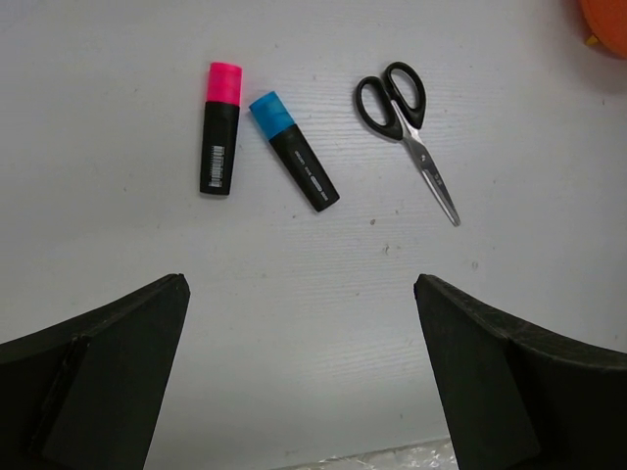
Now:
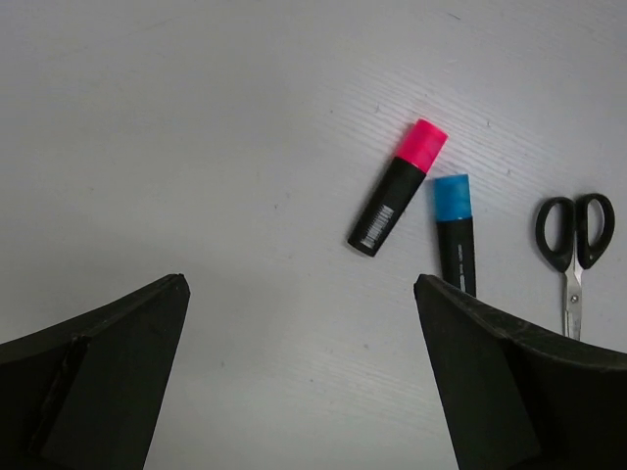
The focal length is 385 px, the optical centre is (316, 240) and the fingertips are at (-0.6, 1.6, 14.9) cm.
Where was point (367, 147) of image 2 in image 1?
[181, 105]
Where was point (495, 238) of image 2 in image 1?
[329, 135]
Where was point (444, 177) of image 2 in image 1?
[256, 101]
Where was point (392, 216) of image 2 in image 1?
[225, 152]
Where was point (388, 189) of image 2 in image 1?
[210, 131]
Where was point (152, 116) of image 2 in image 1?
out of view
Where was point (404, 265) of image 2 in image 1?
[260, 190]
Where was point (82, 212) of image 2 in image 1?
out of view
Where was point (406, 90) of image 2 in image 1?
[194, 46]
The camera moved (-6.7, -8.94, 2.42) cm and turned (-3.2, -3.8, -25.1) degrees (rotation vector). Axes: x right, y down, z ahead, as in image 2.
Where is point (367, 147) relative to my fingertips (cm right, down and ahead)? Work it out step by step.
Same point in image 1: (181, 105)
Lens distortion: small
Without the rotation = (181, 105) rotated by (3.2, 3.8, 25.1) degrees = (280, 43)
Parallax in y = 43 - 147 = -104 px
Pixels from centre = 43 - 240 = -197 px
Depth = (focal length * move down - pixels from centre * move ahead) / parallax = (385 * (-8.94) - (-197) * 2.42) / (-104) = (-3441.9 - (-476.74)) / (-104) = -2965.16 / (-104) = 28.5 cm
Right of the camera = (x - centre x) * depth / focal length = (367 - 316) * 28.5 / 385 = 3.8 cm
Down from the camera = (y - centre y) * depth / focal length = (147 - 240) * 28.5 / 385 = -6.9 cm
Offset = (right, down, depth) - fingertips = (3.8, -6.9, 28.5) - (-0.6, 1.6, 14.9) = (4.4, -8.5, 13.6) cm
If I closed now, would that point be between the fingertips? no
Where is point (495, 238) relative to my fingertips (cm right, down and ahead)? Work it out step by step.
Same point in image 1: (329, 135)
Lens distortion: small
Without the rotation = (329, 135) rotated by (3.2, 3.8, 25.1) degrees = (403, 133)
Parallax in y = 133 - 238 = -105 px
Pixels from centre = 133 - 240 = -107 px
Depth = (focal length * move down - pixels from centre * move ahead) / parallax = (385 * (-8.94) - (-107) * 2.42) / (-105) = (-3441.9 - (-258.94)) / (-105) = -3182.96 / (-105) = 30.3 cm
Right of the camera = (x - centre x) * depth / focal length = (495 - 316) * 30.3 / 385 = 14.1 cm
Down from the camera = (y - centre y) * depth / focal length = (238 - 240) * 30.3 / 385 = -0.2 cm
Offset = (right, down, depth) - fingertips = (14.1, -0.2, 30.3) - (-0.6, 1.6, 14.9) = (14.7, -1.8, 15.4) cm
If I closed now, would that point be between the fingertips? no
